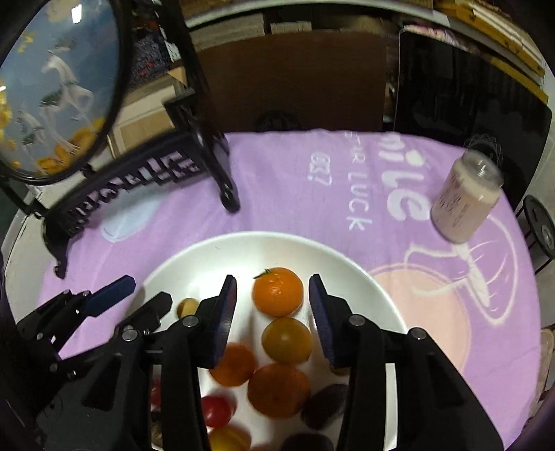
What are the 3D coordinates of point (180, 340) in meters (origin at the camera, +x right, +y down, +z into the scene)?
(-0.034, 0.041, 0.065)

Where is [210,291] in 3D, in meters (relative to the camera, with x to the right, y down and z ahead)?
(-0.060, 0.061, 0.187)

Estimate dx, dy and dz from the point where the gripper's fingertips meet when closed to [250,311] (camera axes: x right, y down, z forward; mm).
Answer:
(-23, 38, 49)

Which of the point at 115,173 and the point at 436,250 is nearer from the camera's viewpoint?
the point at 436,250

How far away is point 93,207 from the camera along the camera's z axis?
0.26 metres

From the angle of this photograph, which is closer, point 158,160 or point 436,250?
point 436,250

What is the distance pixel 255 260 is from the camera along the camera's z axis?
0.615 feet

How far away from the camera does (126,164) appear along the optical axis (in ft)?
0.74

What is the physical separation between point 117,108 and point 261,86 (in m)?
0.73

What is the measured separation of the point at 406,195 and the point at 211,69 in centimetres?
89.6

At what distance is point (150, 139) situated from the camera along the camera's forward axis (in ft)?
0.73

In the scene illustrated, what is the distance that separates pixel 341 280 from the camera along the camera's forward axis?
0.524ft

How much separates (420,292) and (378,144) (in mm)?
228

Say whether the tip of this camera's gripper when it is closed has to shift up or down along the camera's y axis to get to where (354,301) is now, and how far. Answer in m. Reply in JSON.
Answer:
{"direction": "down", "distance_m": 0.022}

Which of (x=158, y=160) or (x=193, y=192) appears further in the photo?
(x=193, y=192)

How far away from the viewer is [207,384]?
14.4cm

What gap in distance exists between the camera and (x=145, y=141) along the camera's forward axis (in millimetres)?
223

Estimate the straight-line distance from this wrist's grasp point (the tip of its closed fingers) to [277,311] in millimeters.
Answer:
32

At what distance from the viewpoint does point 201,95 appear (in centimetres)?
19.4

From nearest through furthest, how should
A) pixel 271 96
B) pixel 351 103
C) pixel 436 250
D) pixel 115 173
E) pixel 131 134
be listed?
1. pixel 436 250
2. pixel 115 173
3. pixel 351 103
4. pixel 271 96
5. pixel 131 134

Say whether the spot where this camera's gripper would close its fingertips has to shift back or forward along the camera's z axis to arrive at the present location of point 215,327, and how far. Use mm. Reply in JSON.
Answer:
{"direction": "back", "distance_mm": 52}

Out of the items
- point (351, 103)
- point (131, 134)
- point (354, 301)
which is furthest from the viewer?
point (131, 134)

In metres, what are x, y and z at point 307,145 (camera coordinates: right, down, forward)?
(0.049, -0.123, 0.306)

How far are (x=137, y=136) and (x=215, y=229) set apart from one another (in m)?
1.06

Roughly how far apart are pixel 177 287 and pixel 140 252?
0.11 m

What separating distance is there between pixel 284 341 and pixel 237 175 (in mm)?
227

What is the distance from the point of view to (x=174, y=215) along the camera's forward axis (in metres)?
0.27
